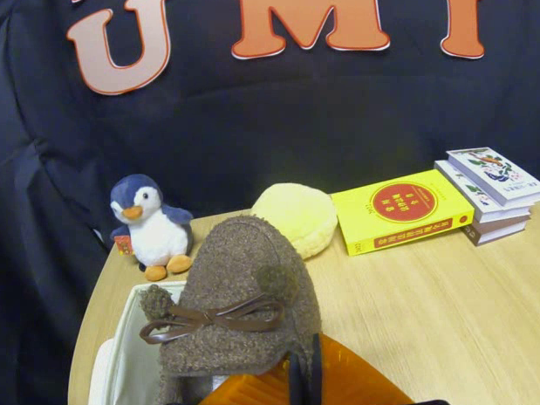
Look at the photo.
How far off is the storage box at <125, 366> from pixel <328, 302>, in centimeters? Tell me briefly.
approx 32.0cm

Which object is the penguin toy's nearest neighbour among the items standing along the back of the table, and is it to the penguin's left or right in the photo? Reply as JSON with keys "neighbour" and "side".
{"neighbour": "pale yellow plush", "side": "right"}

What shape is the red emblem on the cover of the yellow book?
The red emblem is round.

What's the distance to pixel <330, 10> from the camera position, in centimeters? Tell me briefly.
Estimated at 48.2cm.

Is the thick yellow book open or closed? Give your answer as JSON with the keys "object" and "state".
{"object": "thick yellow book", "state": "closed"}

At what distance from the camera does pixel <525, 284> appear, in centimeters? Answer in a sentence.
The camera is 33.6cm from pixel <525, 284>.

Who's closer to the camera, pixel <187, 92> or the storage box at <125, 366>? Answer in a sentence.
That would be the storage box at <125, 366>.

